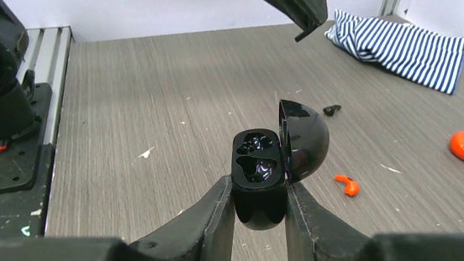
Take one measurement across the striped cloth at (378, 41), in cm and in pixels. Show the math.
Real size: about 24.6 cm
Edges: (331, 27), (461, 67)
Size in pixels = sqrt((461 - 331)^2 + (67 - 27)^2) = 136 px
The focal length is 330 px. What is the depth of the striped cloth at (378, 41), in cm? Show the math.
Depth = focal length * real size / size in pixels = 330 * 24.6 / 136 = 59.7 cm
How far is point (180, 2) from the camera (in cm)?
64.7
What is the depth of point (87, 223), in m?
0.32
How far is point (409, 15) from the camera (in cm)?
78.4
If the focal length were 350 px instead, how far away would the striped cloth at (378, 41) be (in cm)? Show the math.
Depth = focal length * real size / size in pixels = 350 * 24.6 / 136 = 63.3 cm
